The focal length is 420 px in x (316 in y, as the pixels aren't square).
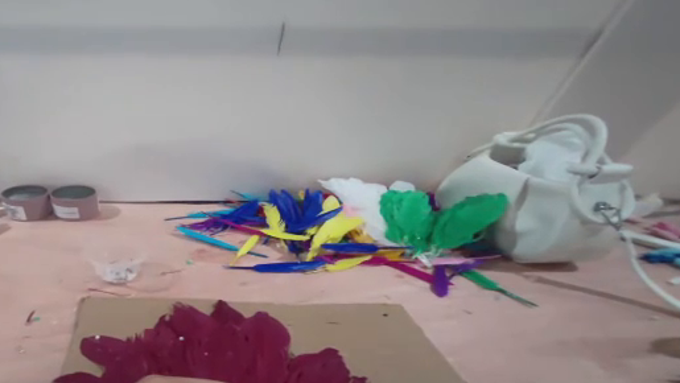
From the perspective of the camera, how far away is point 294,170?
2.196ft

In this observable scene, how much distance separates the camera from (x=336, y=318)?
0.407 m

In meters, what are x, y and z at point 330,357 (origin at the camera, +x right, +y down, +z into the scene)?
(-0.001, 0.180, 0.345)

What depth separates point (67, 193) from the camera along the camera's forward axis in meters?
0.511

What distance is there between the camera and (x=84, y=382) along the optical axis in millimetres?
247

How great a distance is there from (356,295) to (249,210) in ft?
0.785

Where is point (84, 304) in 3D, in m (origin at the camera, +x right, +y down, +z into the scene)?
(-0.233, 0.138, 0.339)

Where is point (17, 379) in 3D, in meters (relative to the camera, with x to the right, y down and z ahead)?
(-0.233, 0.185, 0.235)

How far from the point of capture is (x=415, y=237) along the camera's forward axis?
1.867 ft

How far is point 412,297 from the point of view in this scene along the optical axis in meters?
0.480

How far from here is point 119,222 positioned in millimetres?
522

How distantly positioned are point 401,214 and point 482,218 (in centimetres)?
8.3

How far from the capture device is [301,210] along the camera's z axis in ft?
2.004

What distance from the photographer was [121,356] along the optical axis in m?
0.277

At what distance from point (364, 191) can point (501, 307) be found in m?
0.262
